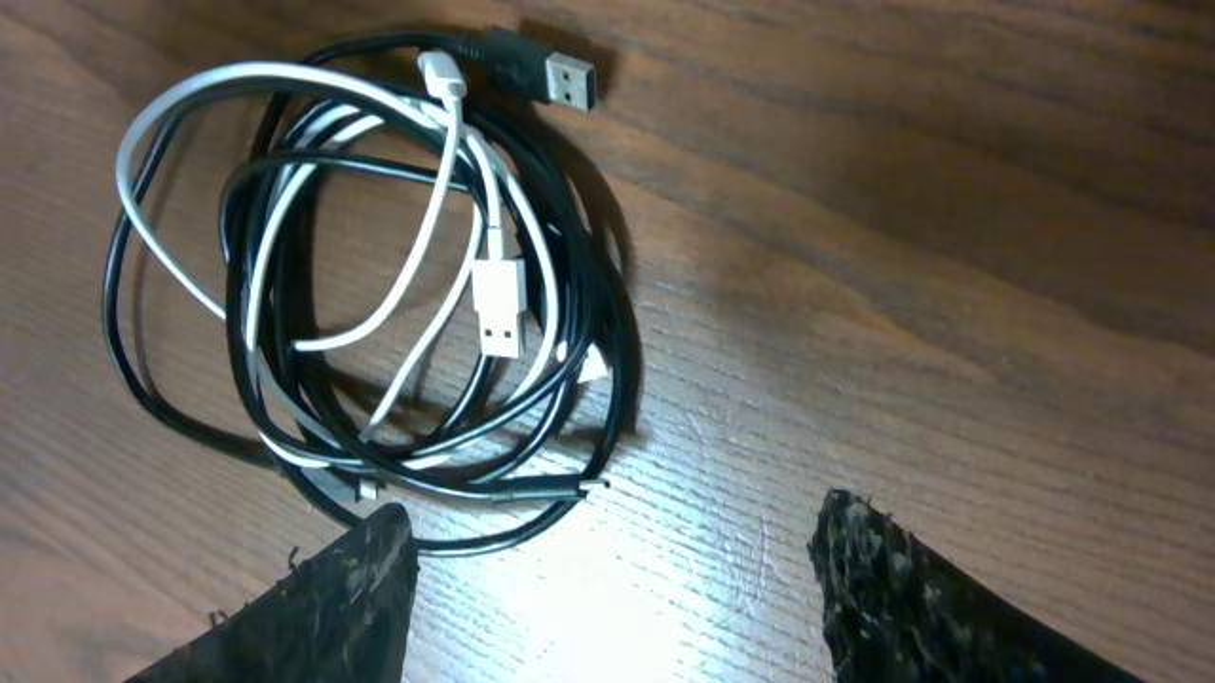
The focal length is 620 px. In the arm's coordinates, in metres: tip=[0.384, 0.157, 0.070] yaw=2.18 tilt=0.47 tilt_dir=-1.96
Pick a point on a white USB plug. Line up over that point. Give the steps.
White USB plug: pixel (500, 285)
Where the gripper would land: (677, 453)
Error right in the image ~ -0.043 m
Error up in the image ~ 0.046 m
Image right, in the arm's axes = (cos(yaw), sin(yaw)) = (cos(2.18), sin(2.18)) = (-0.572, 0.820)
Image up, in the arm's axes = (-sin(yaw), cos(yaw)) = (-0.820, -0.572)
Move = error right * image right + error up * image up = -0.043 * (-0.572, 0.820) + 0.046 * (-0.820, -0.572) = (-0.013, -0.062) m
New position = tip + move = (0.384, 0.157) + (-0.013, -0.062) = (0.371, 0.095) m
Distance to move = sqrt((-0.013)**2 + (-0.062)**2) = 0.063 m
Lined up already (within 0.02 m)? 0.063 >= 0.02, so no
